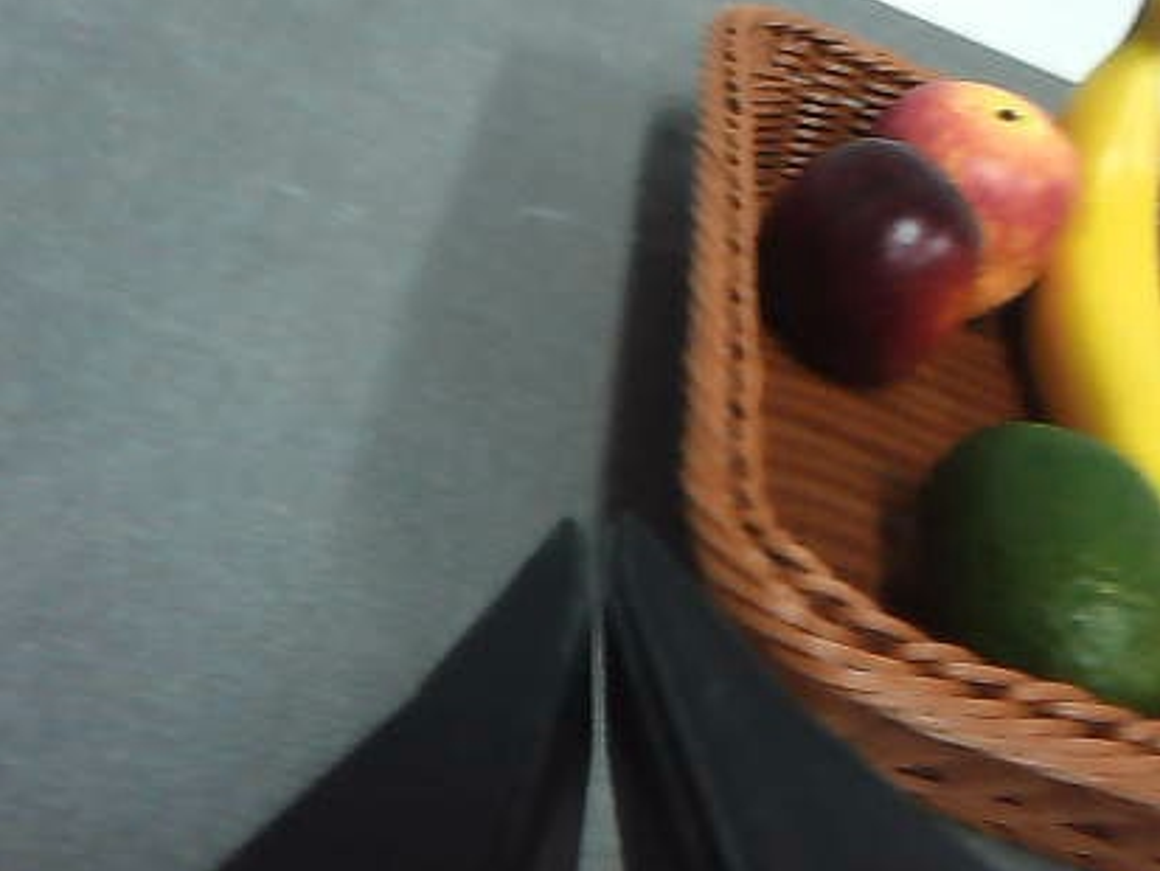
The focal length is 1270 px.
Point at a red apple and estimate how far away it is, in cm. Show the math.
Position in the image: (992, 175)
Edges: (951, 80), (1038, 269)
Span in the image = √((1038 − 951)² + (269 − 80)²) = 208 px
Real span ≈ 6.6 cm
Depth = focal length × real span / span in the image = 1270 × 6.6 / 208 = 40.3 cm
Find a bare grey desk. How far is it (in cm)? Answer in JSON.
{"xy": [105, 279], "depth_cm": 30.3}
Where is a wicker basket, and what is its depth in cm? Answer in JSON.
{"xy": [776, 588], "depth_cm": 21.8}
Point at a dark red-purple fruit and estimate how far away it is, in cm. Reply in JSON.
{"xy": [866, 257], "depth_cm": 34.4}
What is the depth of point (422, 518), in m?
0.282
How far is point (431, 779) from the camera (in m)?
0.078
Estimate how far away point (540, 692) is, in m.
0.089
